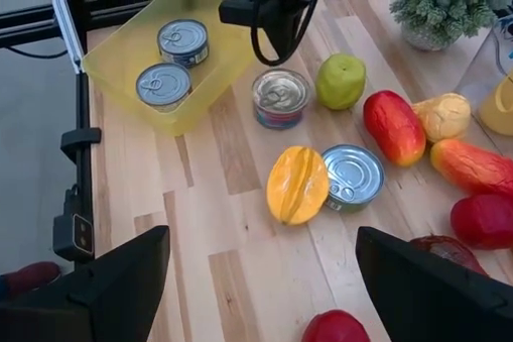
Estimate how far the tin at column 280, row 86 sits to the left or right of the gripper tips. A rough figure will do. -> Right 6 cm
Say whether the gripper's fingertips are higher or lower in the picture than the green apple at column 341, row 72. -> Lower
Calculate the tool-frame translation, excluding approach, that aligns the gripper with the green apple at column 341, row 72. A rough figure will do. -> Right 14 cm, up 4 cm
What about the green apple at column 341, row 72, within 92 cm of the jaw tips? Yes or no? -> Yes
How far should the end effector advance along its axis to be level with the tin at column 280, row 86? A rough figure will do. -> 39 cm
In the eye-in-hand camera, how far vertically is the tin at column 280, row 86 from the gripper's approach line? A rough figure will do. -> Up 2 cm
